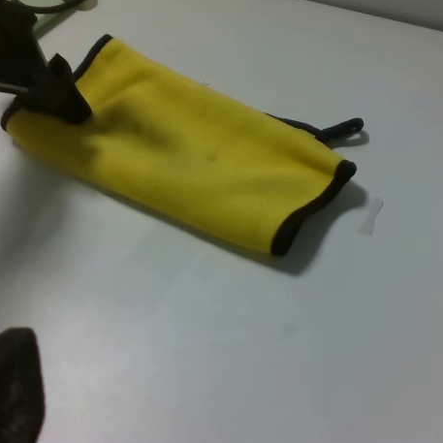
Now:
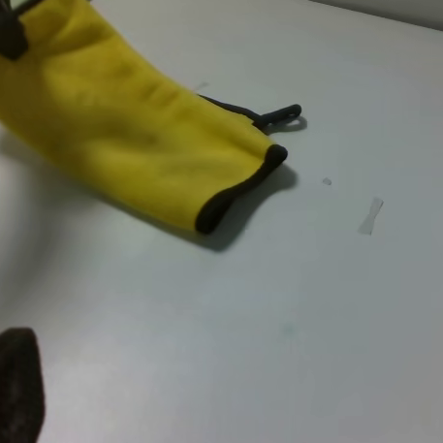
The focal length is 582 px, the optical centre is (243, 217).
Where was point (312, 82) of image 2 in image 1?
[313, 83]
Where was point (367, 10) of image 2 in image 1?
[368, 11]
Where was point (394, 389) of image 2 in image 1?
[394, 388]
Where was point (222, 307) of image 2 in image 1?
[222, 307]
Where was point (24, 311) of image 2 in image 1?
[24, 311]
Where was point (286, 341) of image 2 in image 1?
[286, 341]
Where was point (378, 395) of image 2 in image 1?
[379, 395]
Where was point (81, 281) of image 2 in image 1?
[81, 281]
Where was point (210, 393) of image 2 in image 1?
[210, 392]
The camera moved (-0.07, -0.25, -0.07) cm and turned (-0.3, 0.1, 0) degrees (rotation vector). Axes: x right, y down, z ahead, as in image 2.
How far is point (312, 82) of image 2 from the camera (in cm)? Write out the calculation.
Same point in image 1: (313, 83)
Lens distortion: small
Without the rotation = (313, 83) rotated by (0.3, -0.1, 0) degrees = (312, 80)
Parallax in y = 80 − 82 = -2 px, too small to triangulate
Depth by eye ≈ 59.8 cm
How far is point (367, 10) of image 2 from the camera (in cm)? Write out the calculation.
Same point in image 1: (368, 11)
Lens distortion: small
Without the rotation = (368, 11) rotated by (0.3, -0.1, 0) degrees = (367, 8)
Parallax in y = 8 − 10 = -2 px, too small to triangulate
Depth by eye ≈ 67.5 cm
